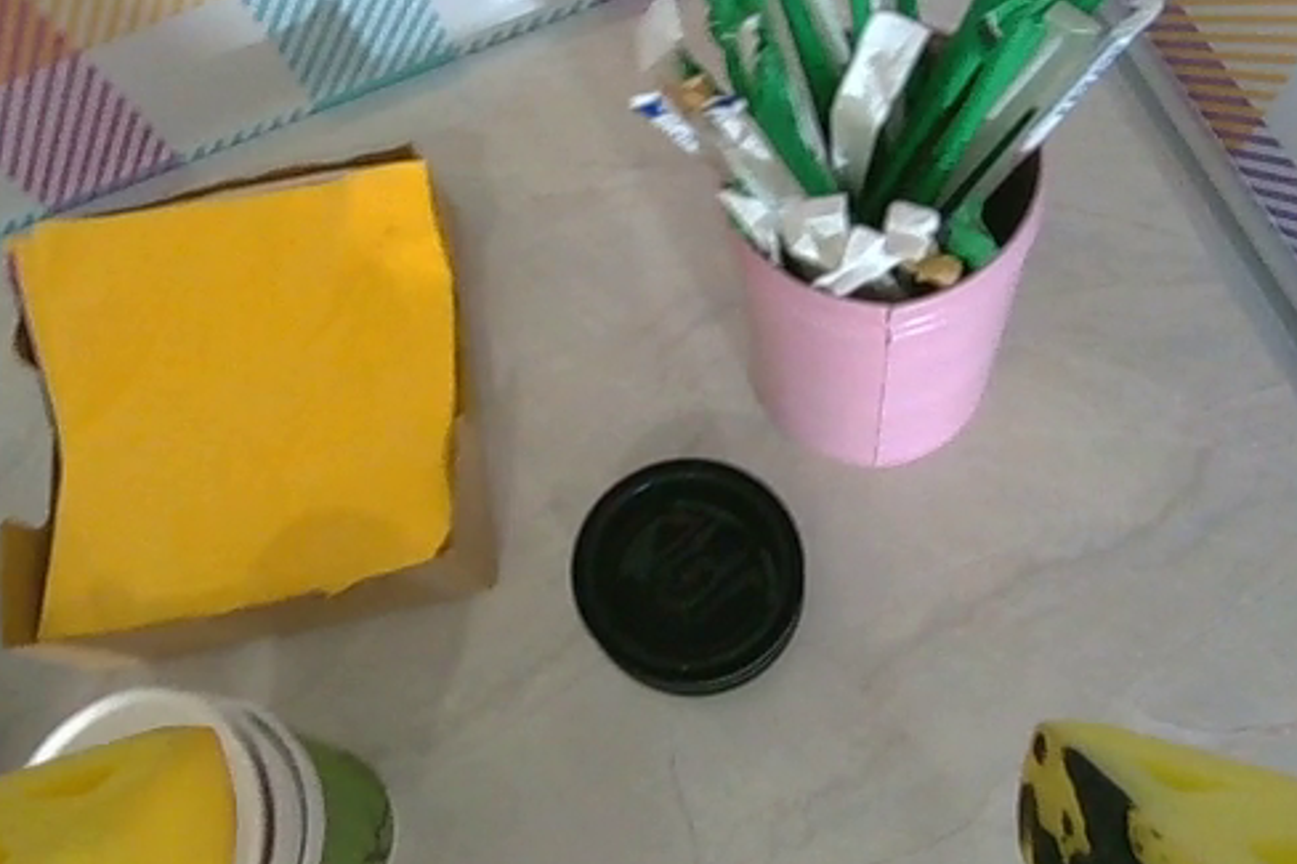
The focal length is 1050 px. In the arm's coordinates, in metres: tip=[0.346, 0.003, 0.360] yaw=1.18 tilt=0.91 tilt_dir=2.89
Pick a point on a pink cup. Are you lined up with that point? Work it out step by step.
Pink cup: at (886, 344)
Spot straight below the gripper: (775, 851)
Gap right in the picture ≈ 0.050 m
Gap up in the picture ≈ 0.146 m
Picture right, in the arm's axes = (cos(yaw), sin(yaw)) = (cos(1.18), sin(1.18)) = (0.381, 0.925)
Picture up, in the arm's axes = (-sin(yaw), cos(yaw)) = (-0.925, 0.381)
Move = gap right · picture right + gap up · picture up = 0.050 · (0.381, 0.925) + 0.146 · (-0.925, 0.381) = (-0.116, 0.102) m
Goal = tip + move = (0.346, 0.003) + (-0.116, 0.102) = (0.230, 0.105) m
Length of the move = √((-0.116)² + 0.102²) = 0.154 m
Lined up (within 0.02 m)? 0.154 ≥ 0.02, so no
